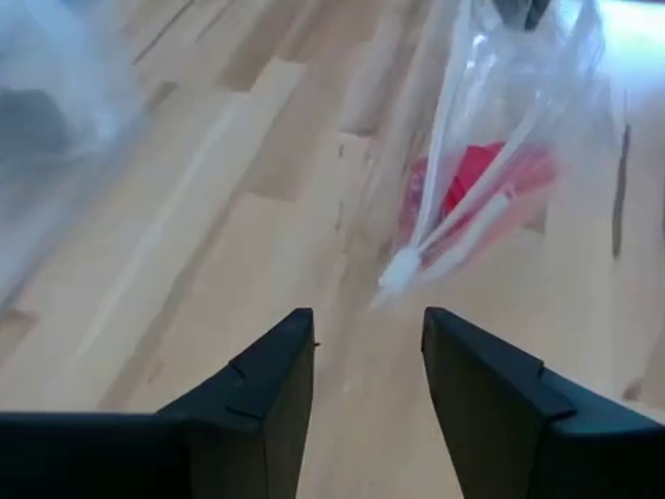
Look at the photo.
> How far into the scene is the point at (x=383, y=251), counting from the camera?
0.311 m
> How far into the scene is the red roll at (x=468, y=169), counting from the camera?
0.350 m
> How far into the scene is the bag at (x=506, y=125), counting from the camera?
0.376 m
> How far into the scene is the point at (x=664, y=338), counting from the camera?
0.273 m
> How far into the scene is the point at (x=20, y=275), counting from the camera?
0.304 m
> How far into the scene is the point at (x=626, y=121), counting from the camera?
0.375 m
